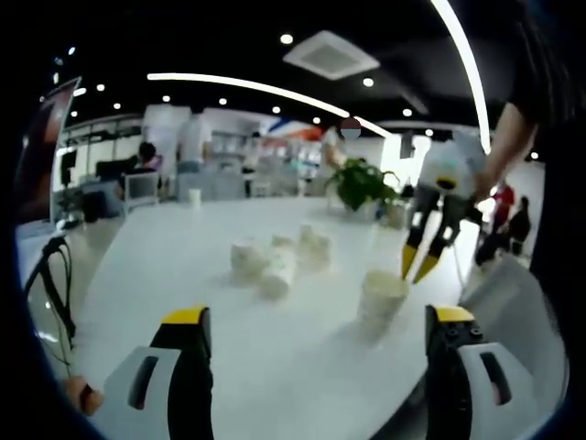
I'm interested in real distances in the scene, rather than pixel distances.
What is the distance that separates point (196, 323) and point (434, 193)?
28.0 centimetres

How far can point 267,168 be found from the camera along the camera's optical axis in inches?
113.10

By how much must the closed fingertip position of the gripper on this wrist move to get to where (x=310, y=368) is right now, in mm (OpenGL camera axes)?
(0, -132, -74)

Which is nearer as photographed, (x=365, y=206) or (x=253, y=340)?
(x=253, y=340)

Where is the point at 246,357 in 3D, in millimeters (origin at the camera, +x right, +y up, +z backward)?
(-86, -171, -200)

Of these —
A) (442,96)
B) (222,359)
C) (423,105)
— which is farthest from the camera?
(423,105)

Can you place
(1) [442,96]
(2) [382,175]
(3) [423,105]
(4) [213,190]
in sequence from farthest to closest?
(3) [423,105]
(1) [442,96]
(4) [213,190]
(2) [382,175]

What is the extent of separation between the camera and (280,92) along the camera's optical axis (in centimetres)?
338.8

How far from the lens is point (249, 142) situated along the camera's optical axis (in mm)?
4667

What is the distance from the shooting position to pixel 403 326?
0.279 meters

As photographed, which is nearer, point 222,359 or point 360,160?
point 222,359

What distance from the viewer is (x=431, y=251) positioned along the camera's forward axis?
21.8 centimetres

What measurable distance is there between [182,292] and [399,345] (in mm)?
384

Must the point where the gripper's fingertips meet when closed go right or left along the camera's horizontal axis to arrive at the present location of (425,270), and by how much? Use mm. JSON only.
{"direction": "right", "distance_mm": 150}

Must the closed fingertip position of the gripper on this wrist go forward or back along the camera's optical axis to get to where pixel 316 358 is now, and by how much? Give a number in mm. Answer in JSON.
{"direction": "forward", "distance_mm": 91}

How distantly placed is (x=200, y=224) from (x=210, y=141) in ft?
6.479

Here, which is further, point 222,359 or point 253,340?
point 253,340

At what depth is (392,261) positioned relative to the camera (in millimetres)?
538

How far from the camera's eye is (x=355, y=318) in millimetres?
302

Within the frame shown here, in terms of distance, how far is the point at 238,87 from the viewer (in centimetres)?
381.9

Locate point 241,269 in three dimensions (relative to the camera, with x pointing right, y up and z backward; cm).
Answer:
(-13.6, -8.3, -34.4)

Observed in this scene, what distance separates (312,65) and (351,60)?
1.801 ft

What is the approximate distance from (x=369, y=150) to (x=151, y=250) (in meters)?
5.873

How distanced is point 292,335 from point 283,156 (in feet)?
16.784

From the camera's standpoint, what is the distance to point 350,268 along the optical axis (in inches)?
18.88

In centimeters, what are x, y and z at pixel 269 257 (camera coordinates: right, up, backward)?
(-8.4, -6.2, -36.7)

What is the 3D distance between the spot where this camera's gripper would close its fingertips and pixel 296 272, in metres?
0.315
